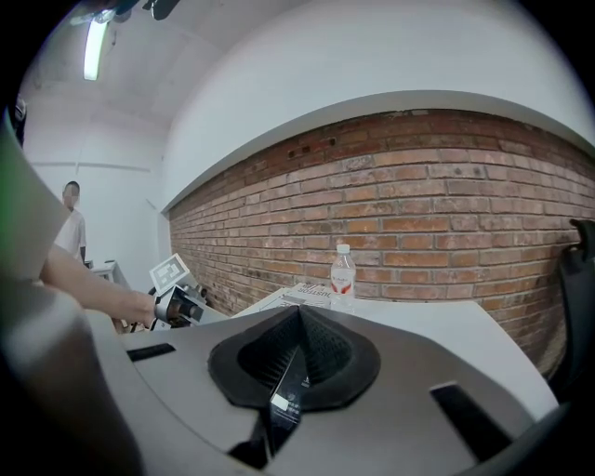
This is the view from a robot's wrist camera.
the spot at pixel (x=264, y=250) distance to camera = 72 cm.
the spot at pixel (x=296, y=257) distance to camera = 62 cm.
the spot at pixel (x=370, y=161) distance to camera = 44 cm.
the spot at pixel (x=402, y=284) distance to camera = 41 cm.
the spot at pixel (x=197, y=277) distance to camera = 123 cm.
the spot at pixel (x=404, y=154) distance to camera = 38 cm.
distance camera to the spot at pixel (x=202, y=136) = 79 cm.
